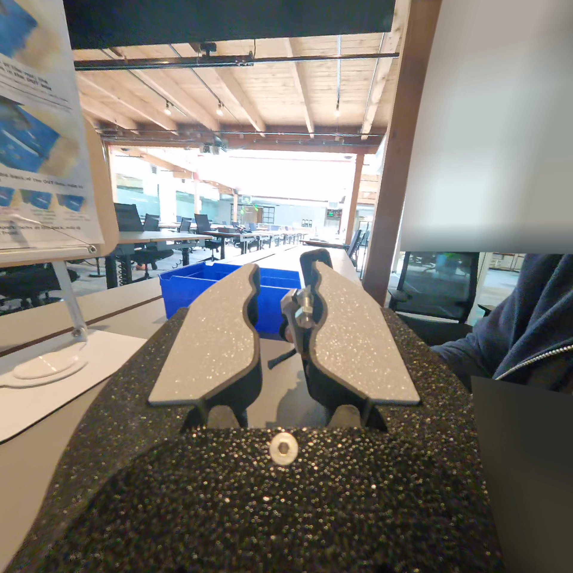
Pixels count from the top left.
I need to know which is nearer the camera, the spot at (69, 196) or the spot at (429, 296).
spot at (69, 196)

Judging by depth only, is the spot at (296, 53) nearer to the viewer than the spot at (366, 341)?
no

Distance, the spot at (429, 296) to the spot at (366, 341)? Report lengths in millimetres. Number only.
1788

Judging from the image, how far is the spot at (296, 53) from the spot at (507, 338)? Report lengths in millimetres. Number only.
4543

